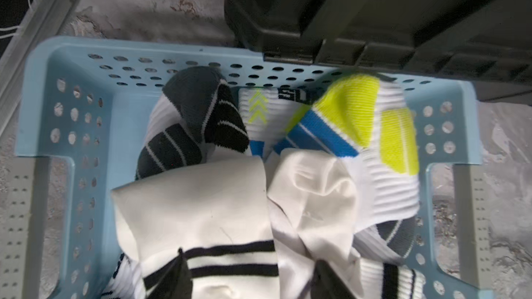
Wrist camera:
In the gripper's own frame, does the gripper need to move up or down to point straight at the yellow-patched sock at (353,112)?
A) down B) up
B
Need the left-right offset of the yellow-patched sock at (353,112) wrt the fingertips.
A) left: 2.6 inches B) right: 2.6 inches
B
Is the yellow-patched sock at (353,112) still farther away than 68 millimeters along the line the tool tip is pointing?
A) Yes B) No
A
